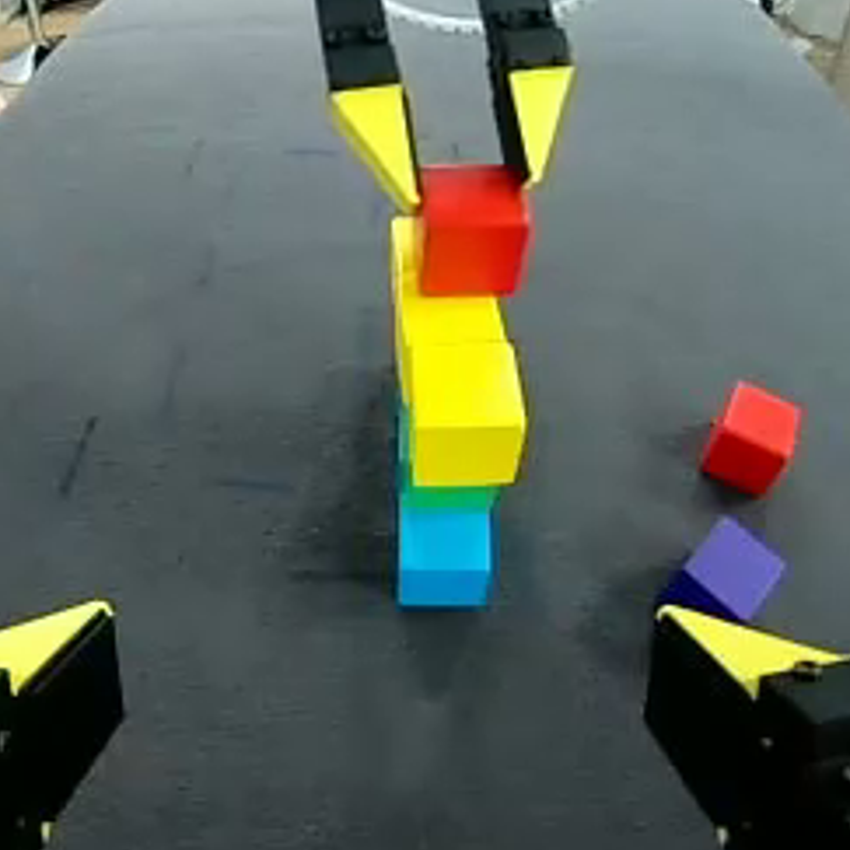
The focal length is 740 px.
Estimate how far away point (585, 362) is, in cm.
32.8
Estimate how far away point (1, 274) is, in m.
0.369
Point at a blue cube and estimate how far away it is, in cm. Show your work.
Pixel: (442, 540)
Opposite edges: (400, 552), (491, 552)
Size in the image = 491 - 400 = 91 px
Real size ~ 3.0 cm
Distance from the camera = focal length * real size / size in the image = 740 * 3.0 / 91 = 24.4 cm
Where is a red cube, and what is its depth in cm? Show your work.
Pixel: (473, 208)
Opposite edges: (475, 166), (475, 295)
Size in the image = 295 - 166 = 129 px
Real size ~ 4.0 cm
Distance from the camera = focal length * real size / size in the image = 740 * 4.0 / 129 = 22.9 cm
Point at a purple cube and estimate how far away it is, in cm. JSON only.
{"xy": [732, 575], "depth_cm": 22.4}
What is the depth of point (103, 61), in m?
0.547
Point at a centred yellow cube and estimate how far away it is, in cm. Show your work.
Pixel: (466, 400)
Opposite edges: (461, 345), (471, 485)
Size in the image = sqrt((471 - 461)**2 + (485 - 345)**2) = 140 px
Real size ~ 4.0 cm
Distance from the camera = focal length * real size / size in the image = 740 * 4.0 / 140 = 21.1 cm
